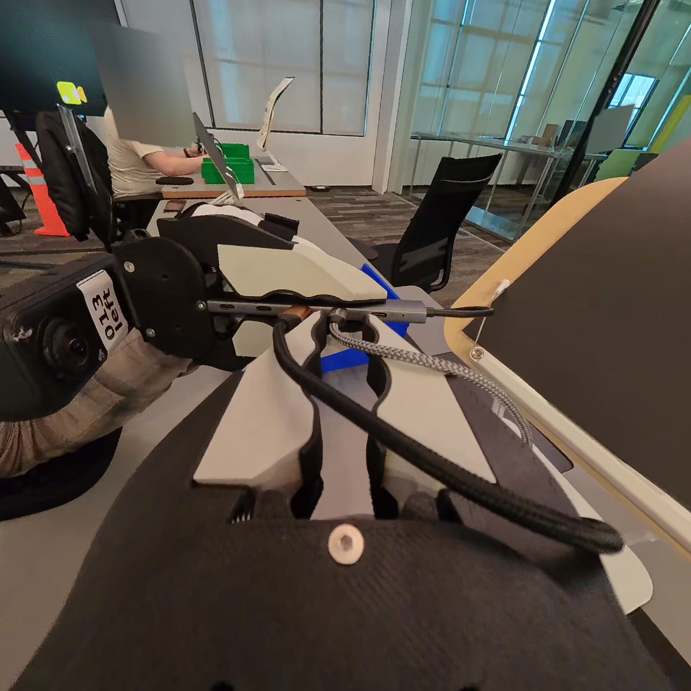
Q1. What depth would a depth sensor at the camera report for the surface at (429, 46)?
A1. 4.2 m

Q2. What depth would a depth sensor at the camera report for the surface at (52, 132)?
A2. 1.5 m

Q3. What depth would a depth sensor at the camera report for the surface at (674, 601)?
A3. 0.3 m

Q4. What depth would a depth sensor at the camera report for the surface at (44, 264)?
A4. 2.3 m

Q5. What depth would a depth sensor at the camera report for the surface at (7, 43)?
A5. 2.2 m

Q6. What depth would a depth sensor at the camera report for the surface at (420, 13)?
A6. 3.7 m

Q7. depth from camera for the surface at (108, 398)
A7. 0.3 m

